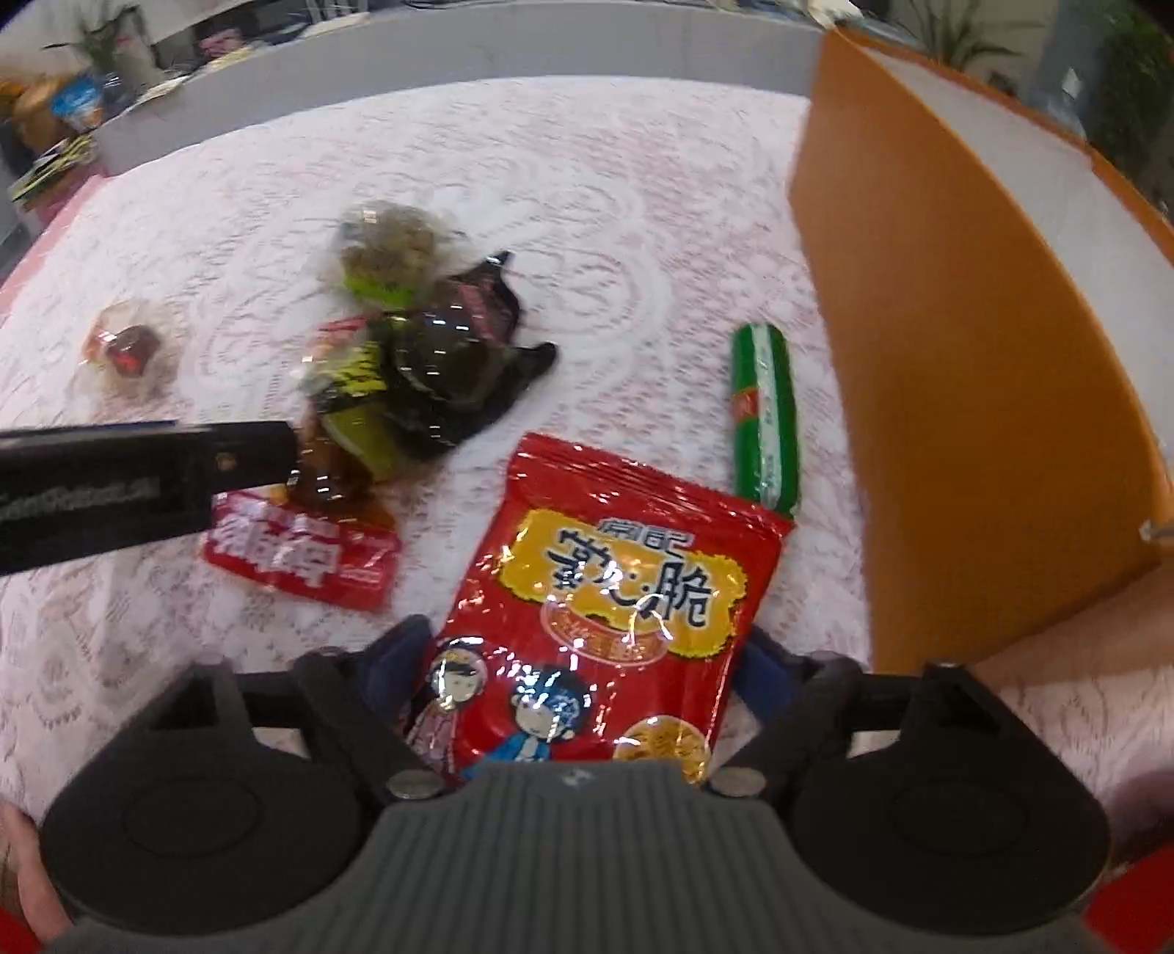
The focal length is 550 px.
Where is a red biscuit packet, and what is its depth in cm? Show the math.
Pixel: (609, 597)
Edges: (460, 588), (728, 683)
Span in pixels = √((728 − 460)² + (683 − 588)²) = 284 px
Actual span ≈ 6.6 cm
Depth = focal length × actual span / span in pixels = 550 × 6.6 / 284 = 12.8 cm
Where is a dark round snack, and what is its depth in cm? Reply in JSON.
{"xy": [136, 343], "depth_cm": 19.4}
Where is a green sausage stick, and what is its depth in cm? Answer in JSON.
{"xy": [760, 376], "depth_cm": 18.7}
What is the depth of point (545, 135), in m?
0.33
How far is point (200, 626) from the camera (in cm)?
16.0
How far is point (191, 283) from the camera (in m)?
0.26
